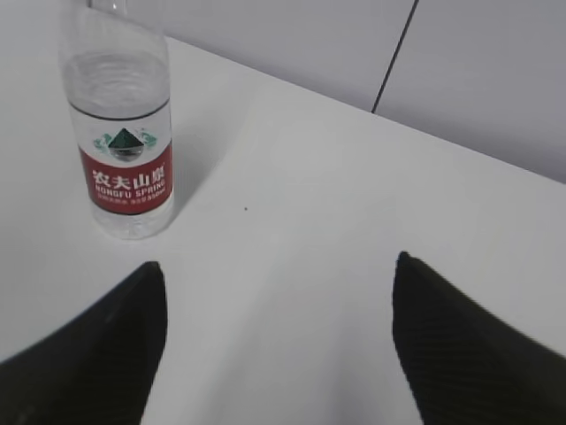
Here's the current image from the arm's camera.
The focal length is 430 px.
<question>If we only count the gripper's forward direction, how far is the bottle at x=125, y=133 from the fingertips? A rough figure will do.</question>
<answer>about 16 centimetres</answer>
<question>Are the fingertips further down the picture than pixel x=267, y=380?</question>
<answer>no</answer>
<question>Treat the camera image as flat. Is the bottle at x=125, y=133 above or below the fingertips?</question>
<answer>above</answer>
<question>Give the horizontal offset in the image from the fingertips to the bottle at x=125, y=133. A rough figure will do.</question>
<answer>left by 9 centimetres</answer>
